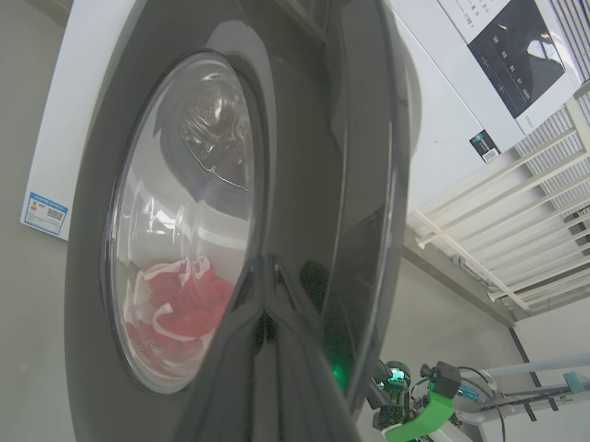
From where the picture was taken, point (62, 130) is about 417 mm away.
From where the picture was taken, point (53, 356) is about 512 mm away.
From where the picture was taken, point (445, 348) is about 1552 mm away.
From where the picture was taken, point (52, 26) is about 912 mm away.
